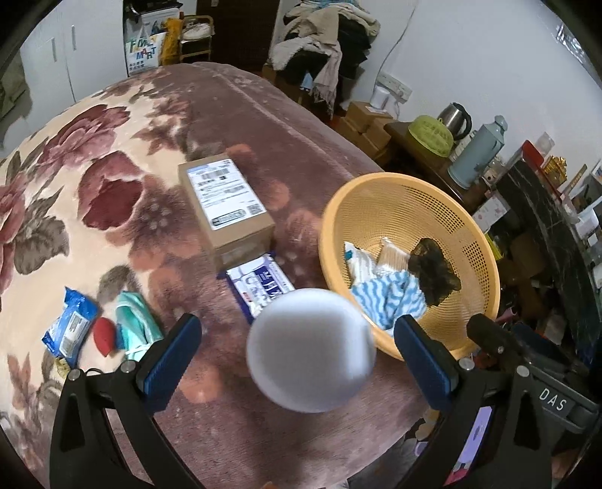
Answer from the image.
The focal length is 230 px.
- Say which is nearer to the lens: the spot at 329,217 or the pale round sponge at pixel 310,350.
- the pale round sponge at pixel 310,350
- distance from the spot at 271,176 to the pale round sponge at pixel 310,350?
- ~34.0 cm
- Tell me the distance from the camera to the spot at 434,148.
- ~86.7 cm
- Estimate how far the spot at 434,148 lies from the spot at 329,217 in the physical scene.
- ~94.5 cm
